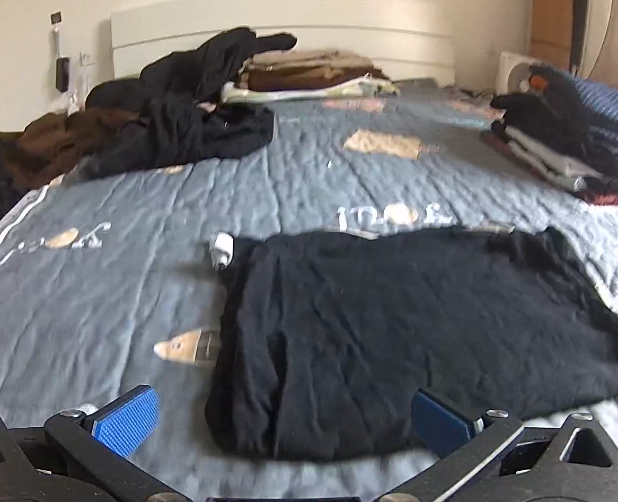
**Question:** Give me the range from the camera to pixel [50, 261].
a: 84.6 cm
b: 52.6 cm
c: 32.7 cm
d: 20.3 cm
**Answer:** b

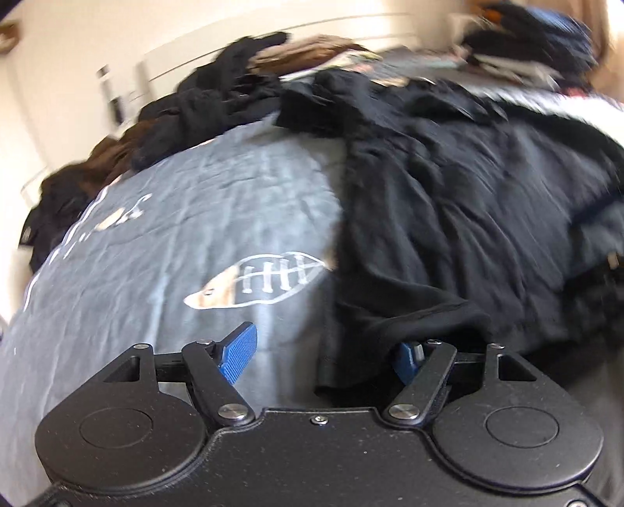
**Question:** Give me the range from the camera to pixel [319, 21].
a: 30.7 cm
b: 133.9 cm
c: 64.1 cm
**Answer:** b

